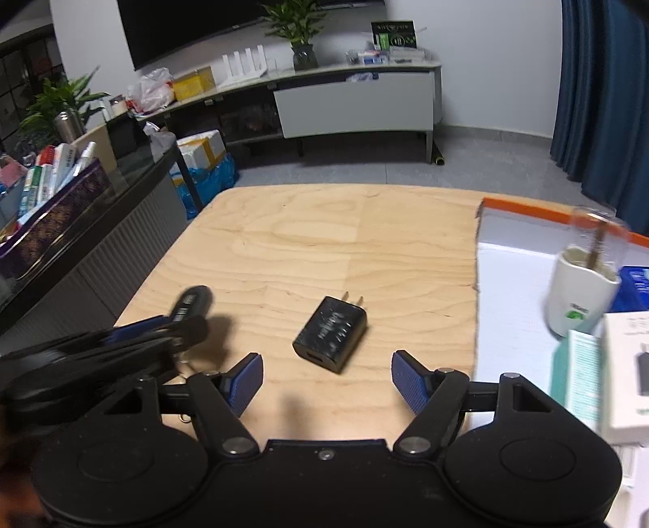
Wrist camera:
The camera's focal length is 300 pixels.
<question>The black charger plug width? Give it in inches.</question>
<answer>1.5</answer>
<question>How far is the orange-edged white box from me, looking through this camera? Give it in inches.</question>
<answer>8.6</answer>
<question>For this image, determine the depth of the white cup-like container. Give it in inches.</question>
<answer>5.8</answer>
